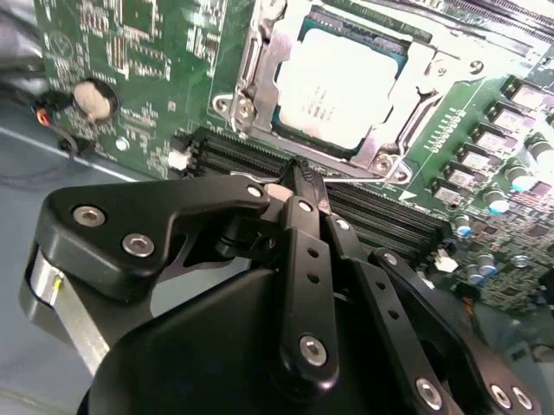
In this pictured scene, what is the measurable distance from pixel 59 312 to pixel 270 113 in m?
0.12

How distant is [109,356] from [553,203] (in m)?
0.19

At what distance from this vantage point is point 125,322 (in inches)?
2.70

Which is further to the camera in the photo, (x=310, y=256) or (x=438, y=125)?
(x=438, y=125)

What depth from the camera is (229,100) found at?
0.540 feet

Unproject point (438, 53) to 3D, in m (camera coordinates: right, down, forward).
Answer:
(0.062, -0.057, 0.129)

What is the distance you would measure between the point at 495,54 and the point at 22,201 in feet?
0.74

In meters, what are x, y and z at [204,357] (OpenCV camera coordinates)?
(-0.013, 0.028, 0.062)

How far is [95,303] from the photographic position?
69mm

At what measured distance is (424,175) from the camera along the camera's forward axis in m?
0.17

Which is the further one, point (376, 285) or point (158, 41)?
point (158, 41)

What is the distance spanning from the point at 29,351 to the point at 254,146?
0.13m

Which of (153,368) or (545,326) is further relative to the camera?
(545,326)

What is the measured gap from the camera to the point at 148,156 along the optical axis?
0.20 metres

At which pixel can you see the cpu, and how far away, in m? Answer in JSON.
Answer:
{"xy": [342, 86], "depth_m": 0.142}

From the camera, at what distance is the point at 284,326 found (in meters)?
0.07

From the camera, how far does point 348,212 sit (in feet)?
0.62

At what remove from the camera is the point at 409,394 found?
0.06m
